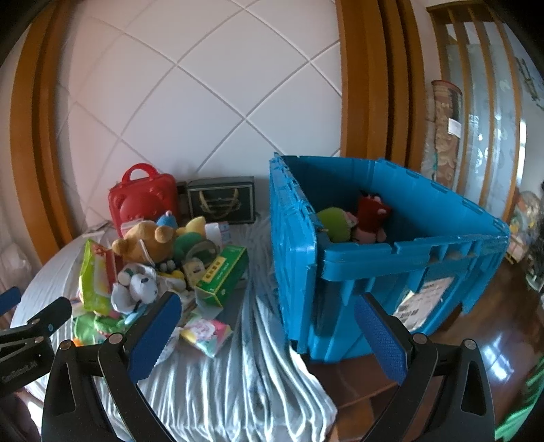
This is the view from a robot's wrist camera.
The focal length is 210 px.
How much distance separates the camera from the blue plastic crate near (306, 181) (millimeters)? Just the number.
681
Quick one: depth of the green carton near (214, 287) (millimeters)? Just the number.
401
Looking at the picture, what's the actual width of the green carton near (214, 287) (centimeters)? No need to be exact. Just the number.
7
